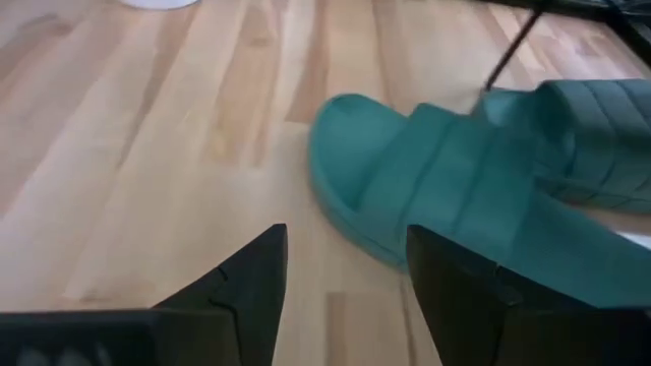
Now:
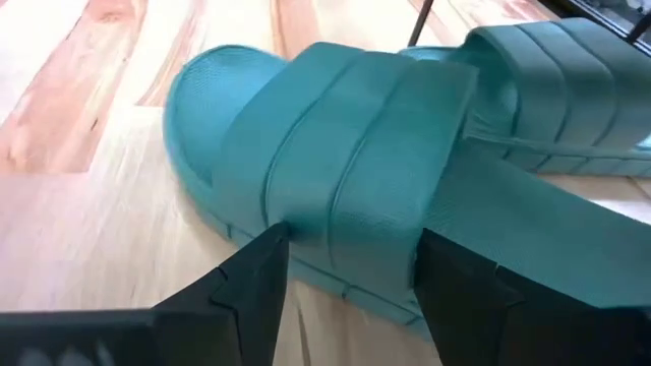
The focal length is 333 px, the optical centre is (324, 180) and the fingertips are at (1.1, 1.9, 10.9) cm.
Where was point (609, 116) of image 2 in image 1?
[648, 171]
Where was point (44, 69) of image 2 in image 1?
[222, 87]
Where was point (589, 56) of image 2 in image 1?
[641, 119]
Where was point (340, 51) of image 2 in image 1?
[439, 115]
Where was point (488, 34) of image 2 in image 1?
[557, 88]
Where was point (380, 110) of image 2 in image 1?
[475, 172]
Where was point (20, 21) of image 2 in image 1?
[201, 46]
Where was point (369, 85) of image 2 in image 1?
[465, 151]
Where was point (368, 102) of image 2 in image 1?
[466, 164]
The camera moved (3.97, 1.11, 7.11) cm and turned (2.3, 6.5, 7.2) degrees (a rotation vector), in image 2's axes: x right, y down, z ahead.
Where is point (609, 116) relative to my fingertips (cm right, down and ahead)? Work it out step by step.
Same point in image 1: (648, 171)
Lens distortion: small
Without the rotation = (648, 171) rotated by (-2.3, -6.5, -7.2) degrees = (579, 150)
Parallax in y = 150 - 116 = 34 px
Pixels from centre = 150 - 180 = -30 px
Depth = (focal length * move down - pixels from centre * move ahead) / parallax = (333 * 1.11 - (-30) * 7.11) / 34 = (369.63 - (-213.3)) / 34 = 582.93 / 34 = 17.1 cm
Right of the camera ~ 14.9 cm
Down from the camera ~ -3.3 cm
Offset = (right, down, depth) - fingertips = (14.9, -3.3, 17.1) - (1.1, 1.9, 10.9) = (13.8, -5.2, 6.2) cm
Between the fingers? no
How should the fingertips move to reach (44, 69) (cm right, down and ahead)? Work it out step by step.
Same point in image 1: (222, 87)
Lens distortion: small
Without the rotation = (222, 87) rotated by (-2.3, -6.5, -7.2) degrees = (170, 114)
Parallax in x = 170 - 44 = 126 px
Pixels from centre = 170 - 324 = -154 px
Depth = (focal length * move right - pixels from centre * move ahead) / parallax = (333 * 3.97 - (-154) * 7.11) / 126 = (1322.01 - (-1094.94)) / 126 = 2416.95 / 126 = 19.2 cm
Right of the camera ~ -16.4 cm
Down from the camera ~ -6.4 cm
Offset = (right, down, depth) - fingertips = (-16.4, -6.4, 19.2) - (1.1, 1.9, 10.9) = (-17.5, -8.3, 8.3) cm
Between the fingers? no
